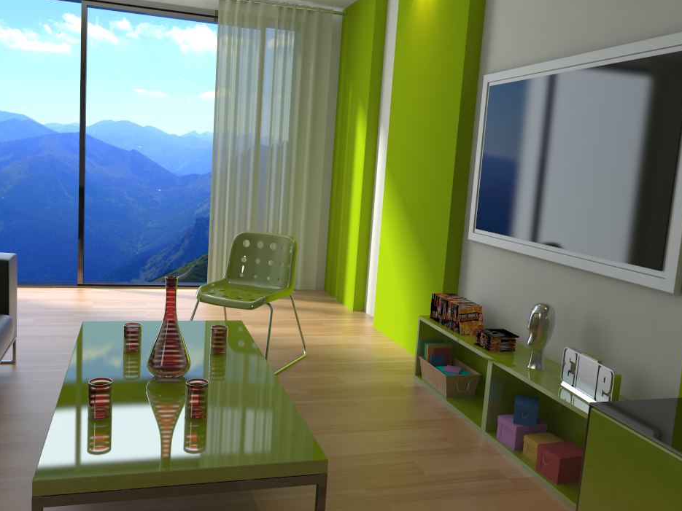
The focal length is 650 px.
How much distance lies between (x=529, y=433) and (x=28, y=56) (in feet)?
34.7

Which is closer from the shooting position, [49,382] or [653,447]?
[653,447]

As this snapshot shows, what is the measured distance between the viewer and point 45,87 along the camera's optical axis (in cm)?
1079

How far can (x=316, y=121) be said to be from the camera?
5928mm

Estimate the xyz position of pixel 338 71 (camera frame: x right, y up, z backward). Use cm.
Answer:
(-2, 172, -604)

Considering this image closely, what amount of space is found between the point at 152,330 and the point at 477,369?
69.9 inches

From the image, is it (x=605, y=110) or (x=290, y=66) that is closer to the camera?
(x=605, y=110)

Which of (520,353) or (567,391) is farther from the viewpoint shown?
(520,353)

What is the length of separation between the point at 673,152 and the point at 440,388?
1.76m

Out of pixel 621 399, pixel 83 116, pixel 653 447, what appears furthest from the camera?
pixel 83 116

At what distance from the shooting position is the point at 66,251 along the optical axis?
11.3 m

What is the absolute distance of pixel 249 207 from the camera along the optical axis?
5856mm

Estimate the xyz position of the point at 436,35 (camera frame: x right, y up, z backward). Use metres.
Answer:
(0.60, 1.39, -4.08)

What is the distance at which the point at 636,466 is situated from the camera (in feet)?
5.60

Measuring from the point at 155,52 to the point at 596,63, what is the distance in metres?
9.96

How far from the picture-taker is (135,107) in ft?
37.2

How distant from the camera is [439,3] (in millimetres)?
4051

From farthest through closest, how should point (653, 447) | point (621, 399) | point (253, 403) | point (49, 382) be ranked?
point (49, 382) > point (621, 399) > point (253, 403) > point (653, 447)

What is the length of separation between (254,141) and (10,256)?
275cm

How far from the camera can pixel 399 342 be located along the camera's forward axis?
14.8 ft

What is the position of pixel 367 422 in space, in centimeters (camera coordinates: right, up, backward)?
(13, -81, -312)

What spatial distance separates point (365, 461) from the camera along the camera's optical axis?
2709 mm

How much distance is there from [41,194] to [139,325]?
9291mm
